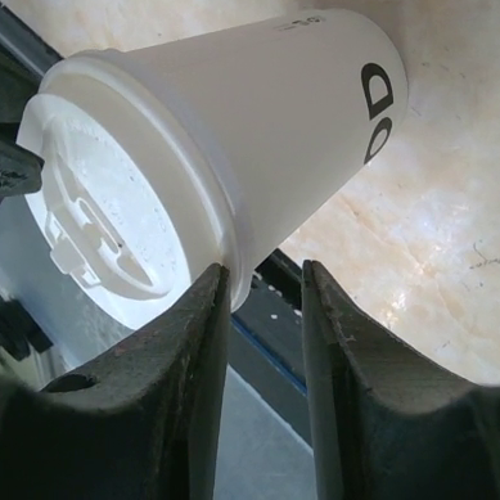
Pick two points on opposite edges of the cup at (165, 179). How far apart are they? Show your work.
Real span: about 12.6 cm
Endpoints: (28, 205), (388, 139)
Apparent span = sqrt((388 - 28)^2 + (205 - 139)^2) = 366 px
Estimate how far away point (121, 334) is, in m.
0.578
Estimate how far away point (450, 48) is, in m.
0.197
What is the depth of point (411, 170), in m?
0.234
